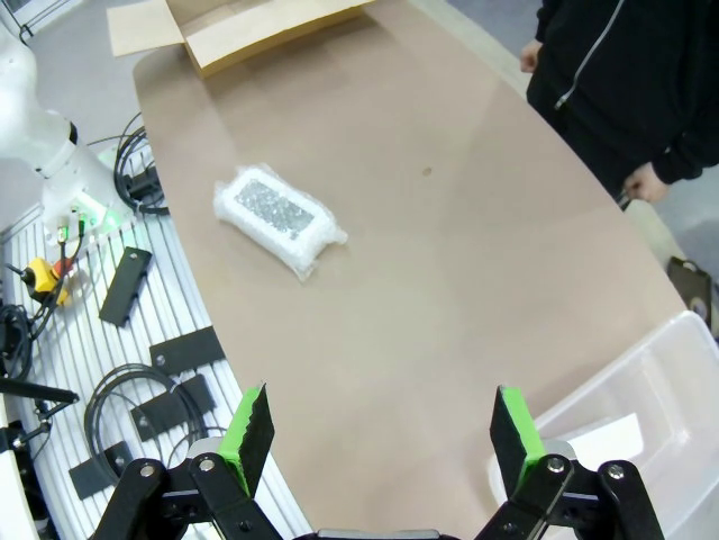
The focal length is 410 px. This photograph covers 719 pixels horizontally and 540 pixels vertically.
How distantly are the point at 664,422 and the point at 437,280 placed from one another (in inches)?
13.81

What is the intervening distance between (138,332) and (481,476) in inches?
19.47

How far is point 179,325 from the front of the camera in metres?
0.539

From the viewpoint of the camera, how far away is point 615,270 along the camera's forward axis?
45.6cm

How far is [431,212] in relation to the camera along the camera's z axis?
0.491m

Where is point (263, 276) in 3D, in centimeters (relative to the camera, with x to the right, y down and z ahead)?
(-10.4, -0.8, 48.0)

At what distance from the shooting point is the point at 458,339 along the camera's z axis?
1.454 ft

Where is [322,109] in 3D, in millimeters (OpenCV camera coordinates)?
(-41, -252, 561)

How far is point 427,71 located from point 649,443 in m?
0.609

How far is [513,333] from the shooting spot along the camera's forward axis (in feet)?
1.454

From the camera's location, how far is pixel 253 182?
1.535 ft

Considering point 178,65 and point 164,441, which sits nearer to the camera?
point 164,441

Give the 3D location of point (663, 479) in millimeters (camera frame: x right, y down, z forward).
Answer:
(386, 243, 357)

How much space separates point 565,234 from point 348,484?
1.305 feet

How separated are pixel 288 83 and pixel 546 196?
1.380 ft

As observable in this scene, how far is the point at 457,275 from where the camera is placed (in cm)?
46.4

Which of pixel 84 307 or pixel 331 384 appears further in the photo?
pixel 84 307

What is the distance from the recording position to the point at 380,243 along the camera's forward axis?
481mm

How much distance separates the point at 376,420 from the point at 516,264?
24.4 cm

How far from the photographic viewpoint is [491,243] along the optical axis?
475 millimetres
